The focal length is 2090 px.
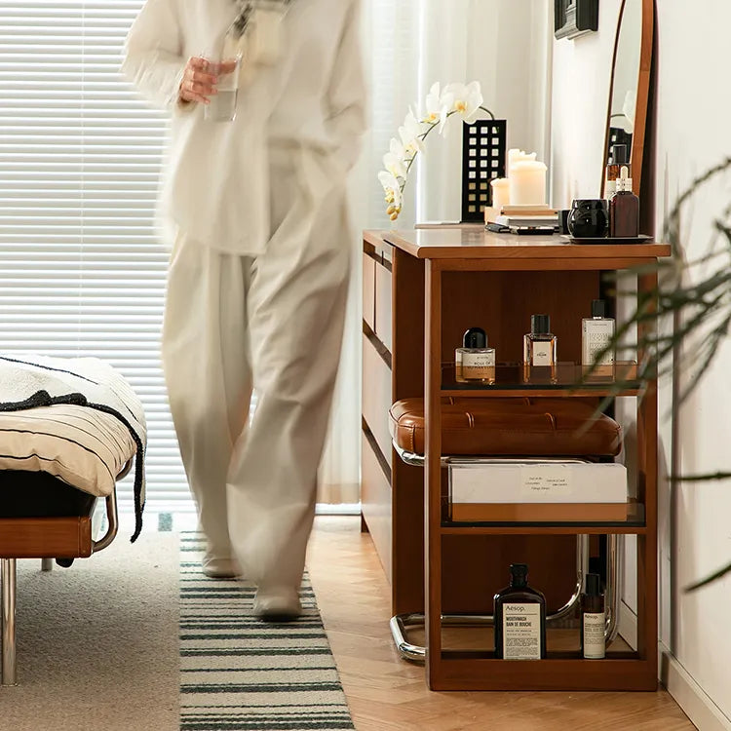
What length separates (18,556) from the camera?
361 centimetres

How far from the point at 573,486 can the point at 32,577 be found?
1771mm

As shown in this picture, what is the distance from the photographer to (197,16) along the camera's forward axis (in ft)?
15.2

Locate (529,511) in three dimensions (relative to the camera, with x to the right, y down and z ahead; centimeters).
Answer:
(30, 26, 378)

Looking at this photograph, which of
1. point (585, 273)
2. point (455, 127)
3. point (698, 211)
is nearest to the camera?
point (698, 211)

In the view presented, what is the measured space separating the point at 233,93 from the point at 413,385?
0.74m

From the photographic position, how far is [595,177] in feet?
16.3

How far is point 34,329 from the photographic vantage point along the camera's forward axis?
21.9 feet

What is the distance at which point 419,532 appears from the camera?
455cm

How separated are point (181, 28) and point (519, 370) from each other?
134 cm

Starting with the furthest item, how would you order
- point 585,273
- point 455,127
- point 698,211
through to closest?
point 455,127
point 585,273
point 698,211

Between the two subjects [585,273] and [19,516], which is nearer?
[19,516]

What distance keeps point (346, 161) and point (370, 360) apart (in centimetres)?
110

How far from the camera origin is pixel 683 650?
3.75 metres

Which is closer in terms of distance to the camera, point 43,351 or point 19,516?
point 19,516

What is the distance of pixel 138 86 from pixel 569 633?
156 centimetres

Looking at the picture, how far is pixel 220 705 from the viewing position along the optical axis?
367cm

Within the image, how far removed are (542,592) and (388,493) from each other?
440mm

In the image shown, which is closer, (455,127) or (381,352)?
(381,352)

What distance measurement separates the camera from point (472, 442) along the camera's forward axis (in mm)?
3971

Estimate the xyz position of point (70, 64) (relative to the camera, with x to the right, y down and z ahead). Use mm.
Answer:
(-922, -941, 6533)

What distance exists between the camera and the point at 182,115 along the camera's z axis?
15.2 ft

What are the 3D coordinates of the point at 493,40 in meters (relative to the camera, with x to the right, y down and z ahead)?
(0.38, -0.97, 6.21)
